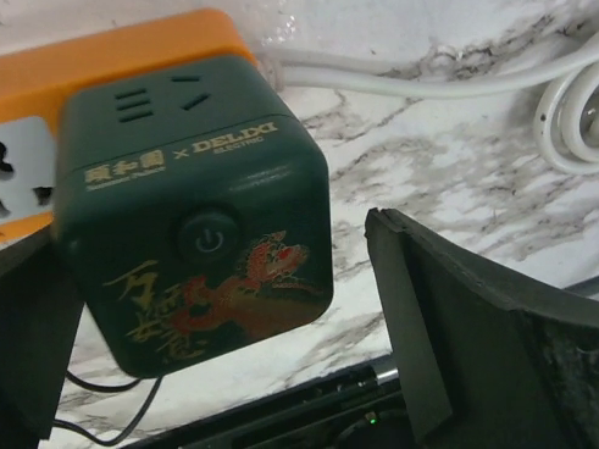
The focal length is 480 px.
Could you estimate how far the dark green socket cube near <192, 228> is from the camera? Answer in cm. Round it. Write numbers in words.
Nine centimetres
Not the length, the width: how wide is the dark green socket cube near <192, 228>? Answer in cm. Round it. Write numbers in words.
Five centimetres
